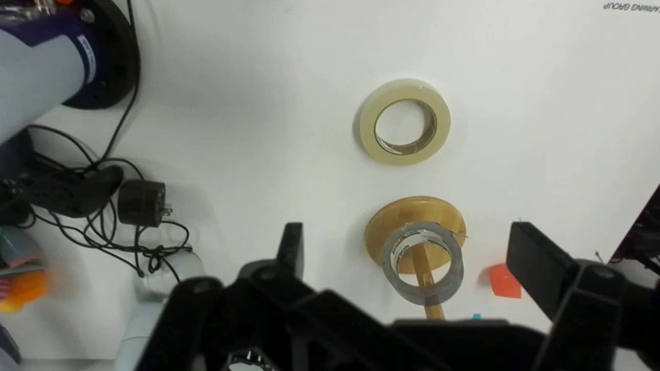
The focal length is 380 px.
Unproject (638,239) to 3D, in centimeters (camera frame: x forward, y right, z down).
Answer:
(105.9, 86.2, 15.2)

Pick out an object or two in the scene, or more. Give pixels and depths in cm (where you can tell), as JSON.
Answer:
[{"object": "peg", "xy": [434, 311], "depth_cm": 49.8}, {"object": "beige tape ring", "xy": [369, 122]}, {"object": "gray tape", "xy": [454, 273], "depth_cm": 46.6}]

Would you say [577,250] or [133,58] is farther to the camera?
[577,250]

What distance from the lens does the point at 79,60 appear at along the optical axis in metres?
0.42

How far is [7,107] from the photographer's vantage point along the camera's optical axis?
335 millimetres

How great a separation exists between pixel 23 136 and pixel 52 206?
0.330ft

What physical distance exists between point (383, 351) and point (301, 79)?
441 mm

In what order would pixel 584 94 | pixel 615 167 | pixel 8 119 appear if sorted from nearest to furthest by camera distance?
pixel 8 119
pixel 584 94
pixel 615 167

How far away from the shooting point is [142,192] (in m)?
0.53

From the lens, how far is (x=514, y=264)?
154mm

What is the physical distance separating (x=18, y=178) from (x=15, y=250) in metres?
0.16

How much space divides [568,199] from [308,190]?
1.337 feet

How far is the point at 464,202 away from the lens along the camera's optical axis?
0.59m

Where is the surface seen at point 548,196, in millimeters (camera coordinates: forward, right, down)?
(589, 340, 17)

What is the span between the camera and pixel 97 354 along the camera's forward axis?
0.83m

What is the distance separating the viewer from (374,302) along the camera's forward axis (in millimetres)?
731

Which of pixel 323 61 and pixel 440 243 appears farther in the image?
pixel 440 243

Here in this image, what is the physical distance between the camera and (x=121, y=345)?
527mm
